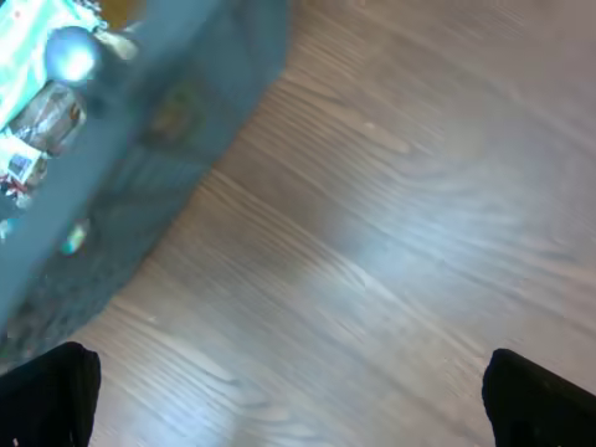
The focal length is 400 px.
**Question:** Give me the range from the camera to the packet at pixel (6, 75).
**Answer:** 31.4 cm.

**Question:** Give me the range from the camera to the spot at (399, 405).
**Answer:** 40.0 cm.

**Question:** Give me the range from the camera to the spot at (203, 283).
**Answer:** 40.1 cm.

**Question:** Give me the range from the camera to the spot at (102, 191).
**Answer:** 12.3 cm.

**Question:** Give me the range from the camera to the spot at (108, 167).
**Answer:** 11.9 cm.

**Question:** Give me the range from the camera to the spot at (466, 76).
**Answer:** 38.5 cm.

